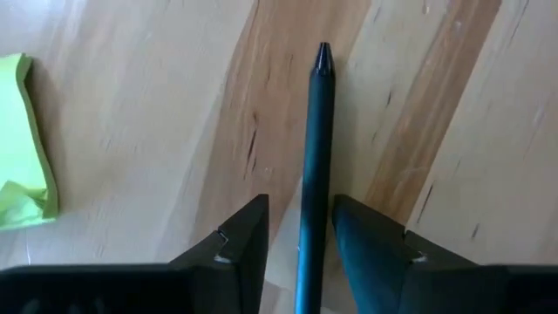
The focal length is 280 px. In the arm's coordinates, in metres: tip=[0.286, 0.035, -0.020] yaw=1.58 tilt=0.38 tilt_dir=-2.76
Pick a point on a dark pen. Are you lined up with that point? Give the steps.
Dark pen: pixel (316, 131)
Where the gripper would land: (306, 208)
Gap right in the picture ≈ 0.004 m
Gap up in the picture ≈ 0.028 m
Picture right, in the arm's axes = (cos(yaw), sin(yaw)) = (cos(1.58), sin(1.58)) = (-0.009, 1.000)
Picture up, in the arm's axes = (-sin(yaw), cos(yaw)) = (-1.000, -0.009)
Move = gap right · picture right + gap up · picture up = 0.004 · (-0.009, 1.000) + 0.028 · (-1.000, -0.009) = (-0.028, 0.004) m
New position = tip + move = (0.286, 0.035) + (-0.028, 0.004) = (0.258, 0.039) m
Distance to move = √((-0.028)² + 0.004²) = 0.028 m
Lined up (within 0.02 m)? 0.028 ≥ 0.02, so no
